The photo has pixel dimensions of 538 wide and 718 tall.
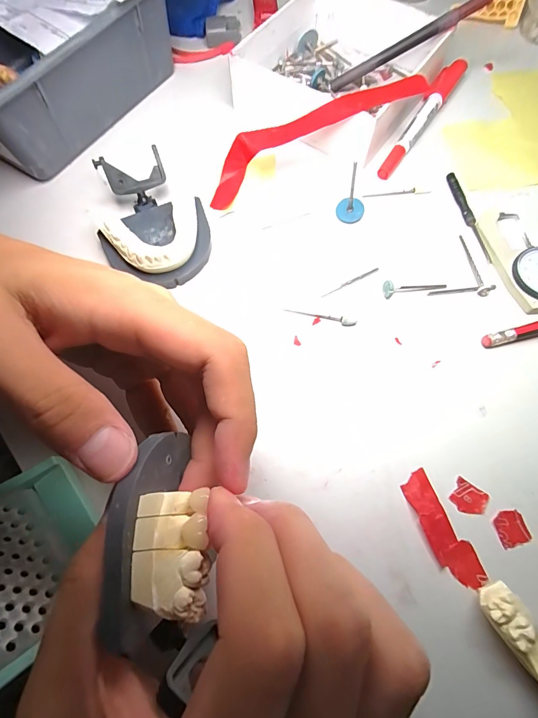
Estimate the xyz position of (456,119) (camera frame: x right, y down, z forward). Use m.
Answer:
(0.150, -0.191, 0.278)

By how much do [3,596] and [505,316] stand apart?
0.30 meters

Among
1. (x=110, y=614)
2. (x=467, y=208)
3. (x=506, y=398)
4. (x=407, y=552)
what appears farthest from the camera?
(x=467, y=208)

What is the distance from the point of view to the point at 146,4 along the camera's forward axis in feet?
0.81

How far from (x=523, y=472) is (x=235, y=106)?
13.00 inches

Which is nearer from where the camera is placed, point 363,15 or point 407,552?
point 407,552

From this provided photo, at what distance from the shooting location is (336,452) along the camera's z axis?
7.61 inches

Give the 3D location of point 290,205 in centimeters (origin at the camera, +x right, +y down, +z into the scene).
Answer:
(1.5, -11.0, 25.1)

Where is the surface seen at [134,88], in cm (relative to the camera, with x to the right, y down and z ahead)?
(-10.9, -21.9, 28.3)

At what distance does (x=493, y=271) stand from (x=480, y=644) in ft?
0.67

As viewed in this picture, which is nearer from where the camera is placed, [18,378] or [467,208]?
[18,378]

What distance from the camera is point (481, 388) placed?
203 millimetres

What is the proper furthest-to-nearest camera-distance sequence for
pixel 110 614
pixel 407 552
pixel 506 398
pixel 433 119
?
pixel 433 119 > pixel 506 398 > pixel 407 552 > pixel 110 614

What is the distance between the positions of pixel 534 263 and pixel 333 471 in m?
0.18

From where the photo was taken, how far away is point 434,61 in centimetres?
27.1

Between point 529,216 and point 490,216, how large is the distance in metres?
0.03

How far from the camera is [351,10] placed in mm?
294

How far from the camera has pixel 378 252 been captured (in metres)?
0.23

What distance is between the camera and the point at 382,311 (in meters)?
0.22

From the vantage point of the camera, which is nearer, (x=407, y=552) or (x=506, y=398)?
(x=407, y=552)

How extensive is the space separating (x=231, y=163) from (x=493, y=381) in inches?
9.00

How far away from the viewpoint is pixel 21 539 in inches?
6.42

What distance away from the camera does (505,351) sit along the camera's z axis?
0.21 metres
